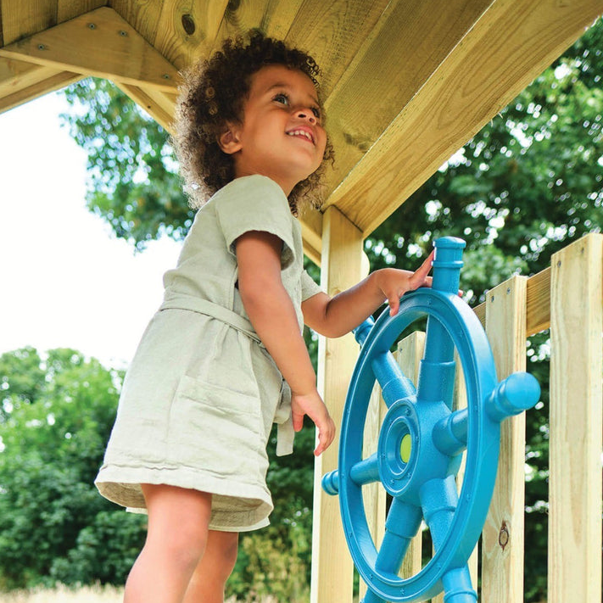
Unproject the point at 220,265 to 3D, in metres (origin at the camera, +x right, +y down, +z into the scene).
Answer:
(-0.15, -0.07, 1.50)

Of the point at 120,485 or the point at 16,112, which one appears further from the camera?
the point at 16,112

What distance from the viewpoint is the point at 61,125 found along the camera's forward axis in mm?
8099

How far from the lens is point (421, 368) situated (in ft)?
4.45

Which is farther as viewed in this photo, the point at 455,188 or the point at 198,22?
the point at 455,188

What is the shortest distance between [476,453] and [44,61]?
1875 mm

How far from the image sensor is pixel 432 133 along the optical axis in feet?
5.65

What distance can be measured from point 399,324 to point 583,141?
17.8ft

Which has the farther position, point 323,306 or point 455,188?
point 455,188

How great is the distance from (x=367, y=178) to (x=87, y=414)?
622cm

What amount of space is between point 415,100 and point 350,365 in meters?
0.80

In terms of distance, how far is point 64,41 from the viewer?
2.44m

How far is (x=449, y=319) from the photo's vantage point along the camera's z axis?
1271 mm

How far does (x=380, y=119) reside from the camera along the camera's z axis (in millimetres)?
1931

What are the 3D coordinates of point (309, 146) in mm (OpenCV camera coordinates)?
(17, -313, 1653)

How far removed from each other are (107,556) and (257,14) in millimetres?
5992

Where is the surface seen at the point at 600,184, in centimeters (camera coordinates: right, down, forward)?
(239, -94, 656)

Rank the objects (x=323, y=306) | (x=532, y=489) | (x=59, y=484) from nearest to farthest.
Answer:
1. (x=323, y=306)
2. (x=532, y=489)
3. (x=59, y=484)

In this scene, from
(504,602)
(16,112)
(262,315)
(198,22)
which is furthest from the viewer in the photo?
(16,112)

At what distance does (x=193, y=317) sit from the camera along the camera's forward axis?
1434 millimetres

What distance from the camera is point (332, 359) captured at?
217cm

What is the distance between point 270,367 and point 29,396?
8521mm

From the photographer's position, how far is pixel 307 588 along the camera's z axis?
22.6ft
